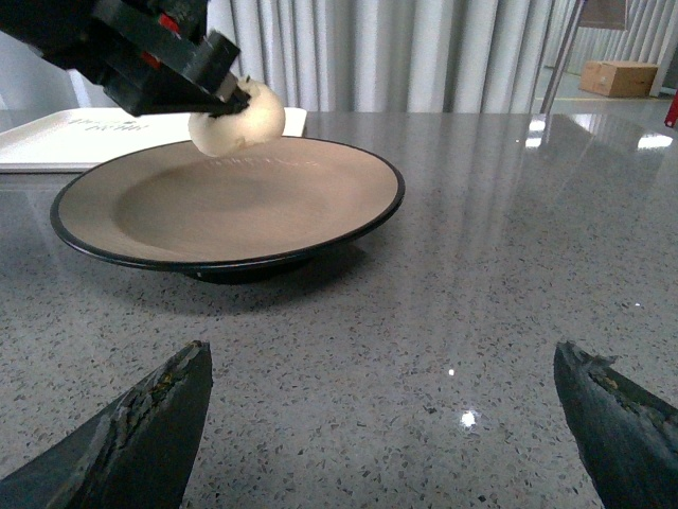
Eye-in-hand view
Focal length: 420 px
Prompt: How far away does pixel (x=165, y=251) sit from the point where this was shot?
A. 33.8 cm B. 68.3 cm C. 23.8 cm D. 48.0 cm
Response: C

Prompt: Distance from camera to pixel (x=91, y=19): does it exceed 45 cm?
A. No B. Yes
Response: A

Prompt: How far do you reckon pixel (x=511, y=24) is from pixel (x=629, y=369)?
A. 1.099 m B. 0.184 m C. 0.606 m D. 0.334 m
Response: C

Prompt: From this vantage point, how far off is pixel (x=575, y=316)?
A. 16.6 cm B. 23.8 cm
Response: B

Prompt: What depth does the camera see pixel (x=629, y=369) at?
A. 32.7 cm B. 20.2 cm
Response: B

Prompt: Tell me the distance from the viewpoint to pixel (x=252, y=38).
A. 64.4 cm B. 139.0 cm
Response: A

